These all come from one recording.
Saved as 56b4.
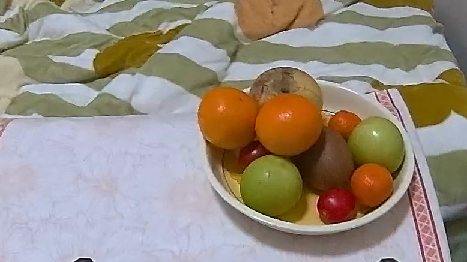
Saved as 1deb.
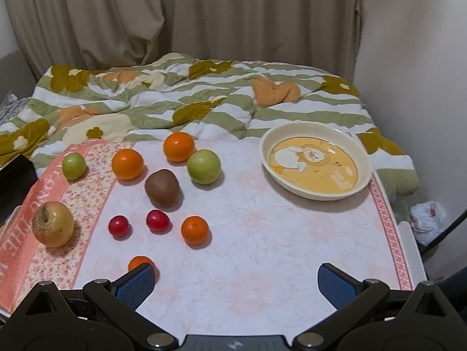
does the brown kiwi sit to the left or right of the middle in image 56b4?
right

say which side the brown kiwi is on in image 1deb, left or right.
left

